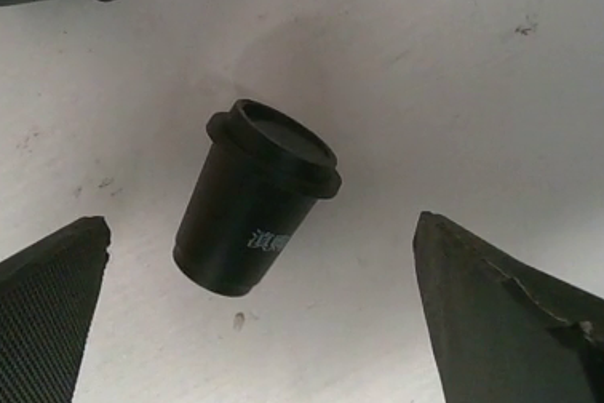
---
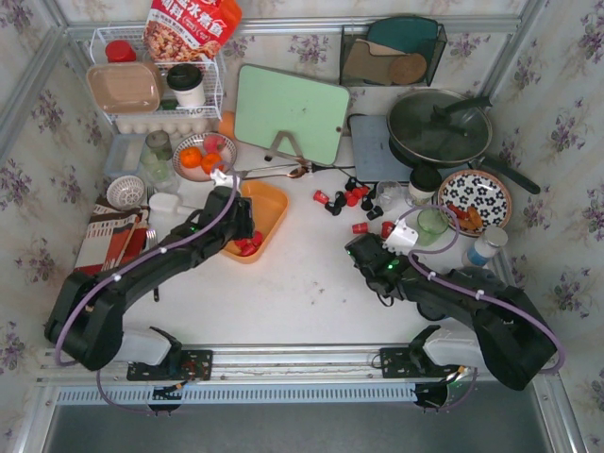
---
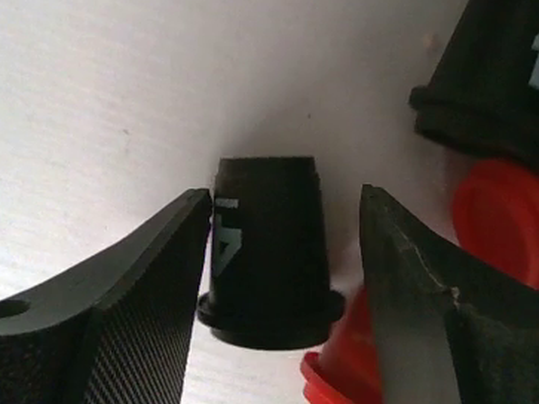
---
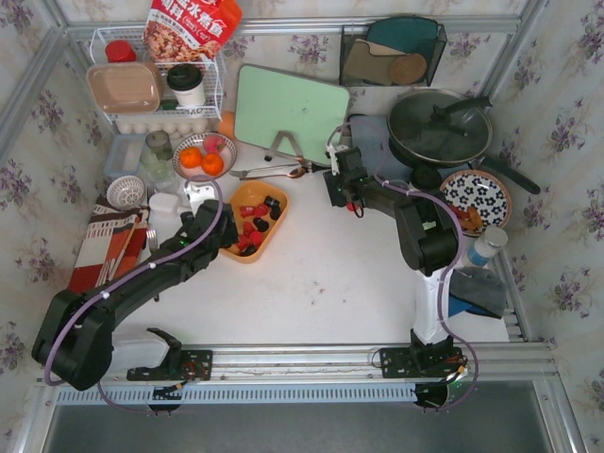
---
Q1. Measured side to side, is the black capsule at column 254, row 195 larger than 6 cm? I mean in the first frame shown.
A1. No.

